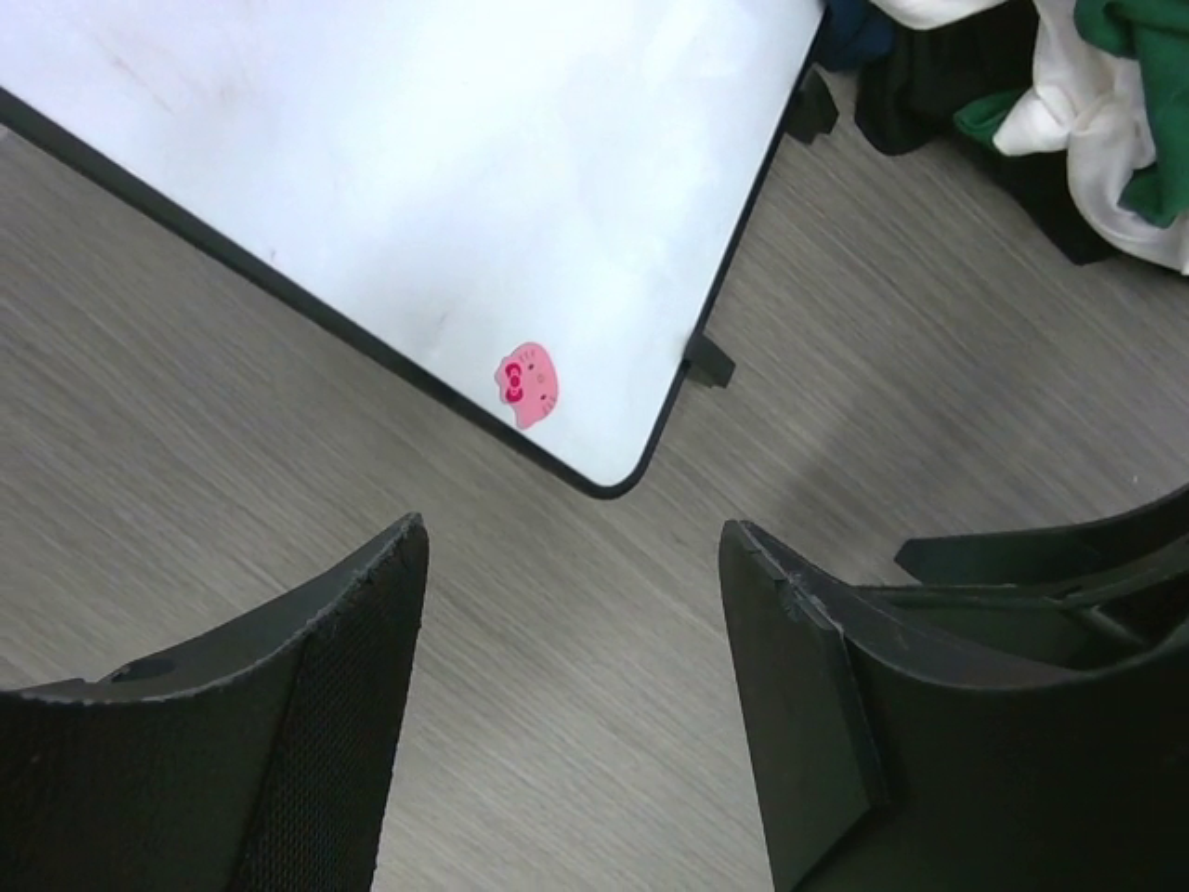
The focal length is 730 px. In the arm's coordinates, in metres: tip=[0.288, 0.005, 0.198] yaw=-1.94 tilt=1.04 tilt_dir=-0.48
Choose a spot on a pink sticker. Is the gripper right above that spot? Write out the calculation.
Pink sticker: at (526, 380)
Spot straight below the gripper: (508, 550)
Error right in the picture ~ -0.001 m
Error up in the picture ~ 0.058 m
Picture right, in the arm's axes = (cos(yaw), sin(yaw)) = (cos(-1.94), sin(-1.94)) = (-0.361, -0.933)
Picture up, in the arm's axes = (-sin(yaw), cos(yaw)) = (0.933, -0.361)
Move = error right * picture right + error up * picture up = -0.001 * (-0.361, -0.933) + 0.058 * (0.933, -0.361) = (0.054, -0.020) m
New position = tip + move = (0.288, 0.005) + (0.054, -0.020) = (0.342, -0.015) m
Length of the move = sqrt(0.054**2 + (-0.020)**2) = 0.058 m
Lined up (within 0.02 m)? 0.058 >= 0.02, so no
